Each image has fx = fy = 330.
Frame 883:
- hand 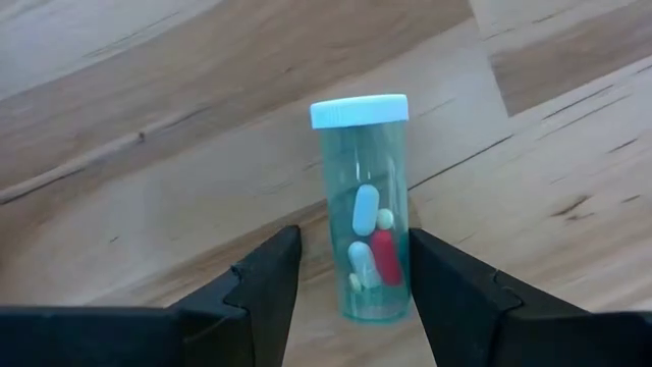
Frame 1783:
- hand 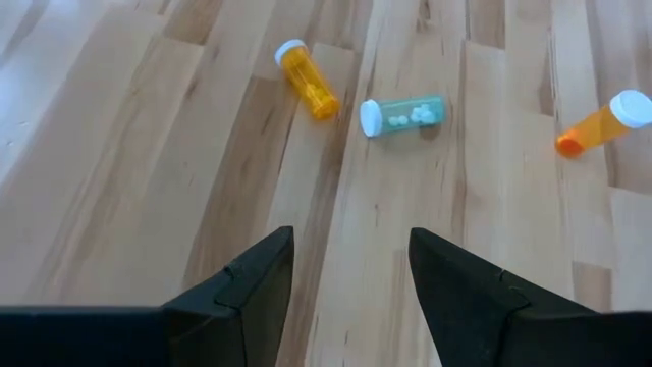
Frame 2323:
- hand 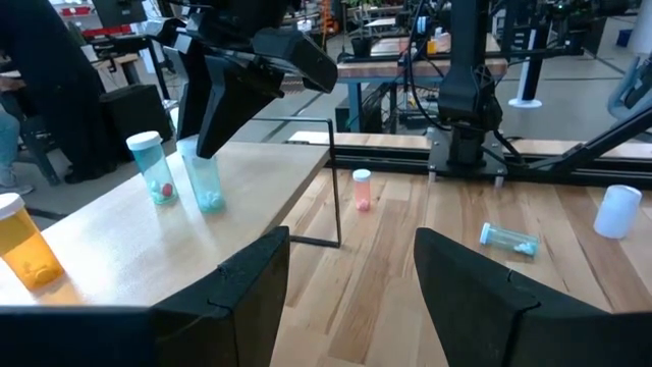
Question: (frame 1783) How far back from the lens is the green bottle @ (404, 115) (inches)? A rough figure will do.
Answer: roughly 10 in

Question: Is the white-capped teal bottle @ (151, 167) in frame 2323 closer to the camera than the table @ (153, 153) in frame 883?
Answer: no

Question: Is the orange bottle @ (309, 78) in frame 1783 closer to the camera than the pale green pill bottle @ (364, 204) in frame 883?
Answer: no

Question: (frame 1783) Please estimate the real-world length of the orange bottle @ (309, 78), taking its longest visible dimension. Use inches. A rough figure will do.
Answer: roughly 3 in

